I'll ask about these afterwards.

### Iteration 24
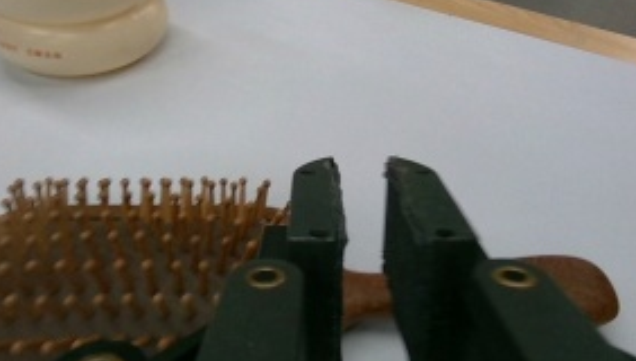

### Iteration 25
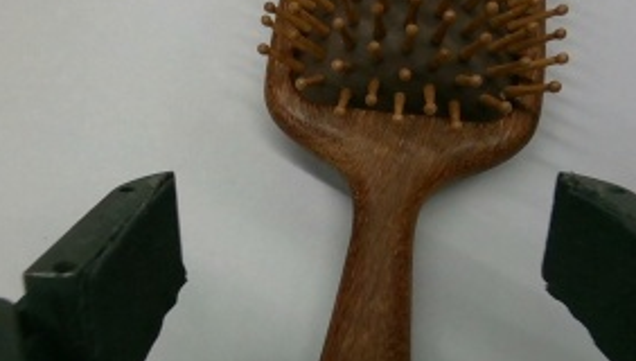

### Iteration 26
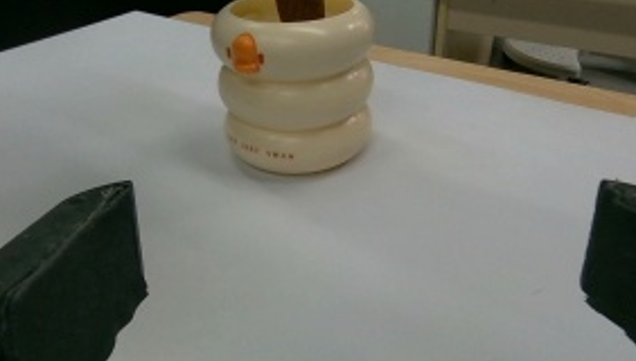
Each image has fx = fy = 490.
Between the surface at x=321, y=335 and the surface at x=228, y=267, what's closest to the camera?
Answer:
The surface at x=321, y=335 is closer to the camera.
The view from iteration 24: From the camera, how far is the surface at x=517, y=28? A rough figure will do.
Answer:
About 0.41 m.
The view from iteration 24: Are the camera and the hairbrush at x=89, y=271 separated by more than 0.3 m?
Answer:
No.
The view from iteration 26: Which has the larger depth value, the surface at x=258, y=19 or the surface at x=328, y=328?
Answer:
The surface at x=258, y=19.
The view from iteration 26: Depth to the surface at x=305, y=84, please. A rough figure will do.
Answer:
Depth: 0.29 m.
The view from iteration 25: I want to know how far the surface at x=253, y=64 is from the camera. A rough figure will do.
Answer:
I'd estimate 0.17 m.
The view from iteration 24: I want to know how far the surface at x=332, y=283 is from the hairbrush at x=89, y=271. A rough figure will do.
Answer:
It comes to 0.12 m.
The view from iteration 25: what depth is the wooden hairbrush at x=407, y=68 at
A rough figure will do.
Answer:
Its depth is about 0.14 m.
